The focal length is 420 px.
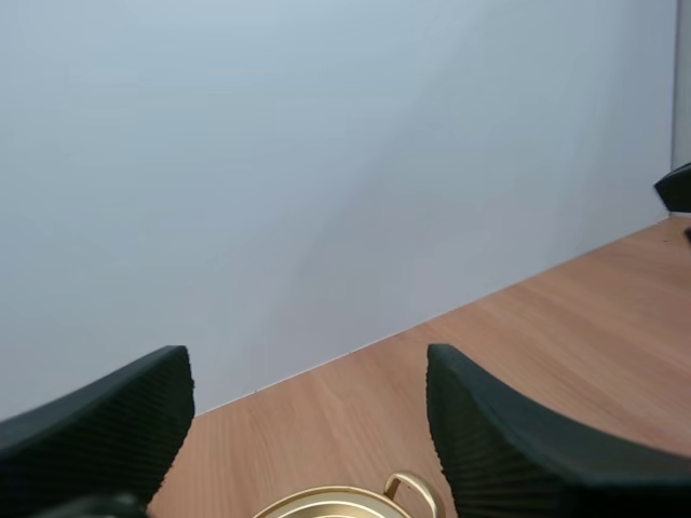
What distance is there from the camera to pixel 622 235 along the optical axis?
70.9 cm

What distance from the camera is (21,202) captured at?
400mm

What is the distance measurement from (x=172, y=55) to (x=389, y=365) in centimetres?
43.0

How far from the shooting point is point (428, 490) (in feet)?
0.969

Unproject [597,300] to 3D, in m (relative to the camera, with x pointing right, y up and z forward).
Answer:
(0.328, -0.057, 0.560)

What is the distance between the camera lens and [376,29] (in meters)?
0.470

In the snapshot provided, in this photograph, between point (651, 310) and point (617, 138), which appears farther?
point (617, 138)

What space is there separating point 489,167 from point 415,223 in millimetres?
133

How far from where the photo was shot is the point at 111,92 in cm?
39.7

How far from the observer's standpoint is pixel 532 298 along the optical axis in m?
0.603

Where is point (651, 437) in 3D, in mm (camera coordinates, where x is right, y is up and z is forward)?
(265, -160, 369)

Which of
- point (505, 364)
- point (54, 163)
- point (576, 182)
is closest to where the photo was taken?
point (54, 163)

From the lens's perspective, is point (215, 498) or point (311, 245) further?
point (311, 245)

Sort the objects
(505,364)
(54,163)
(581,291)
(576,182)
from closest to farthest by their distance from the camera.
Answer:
1. (54,163)
2. (505,364)
3. (581,291)
4. (576,182)

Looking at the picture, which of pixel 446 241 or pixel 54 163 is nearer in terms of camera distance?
pixel 54 163

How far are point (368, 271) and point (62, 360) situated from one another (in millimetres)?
372

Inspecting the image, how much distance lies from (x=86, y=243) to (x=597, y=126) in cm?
70.0

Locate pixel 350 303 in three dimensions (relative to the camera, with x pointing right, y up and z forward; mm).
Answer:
(-4, -62, 571)

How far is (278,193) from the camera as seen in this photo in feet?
1.604

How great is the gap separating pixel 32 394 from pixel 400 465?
408mm

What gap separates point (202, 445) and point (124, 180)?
31.8 cm

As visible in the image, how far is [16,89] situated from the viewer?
1.217 feet

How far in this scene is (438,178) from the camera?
56.0cm
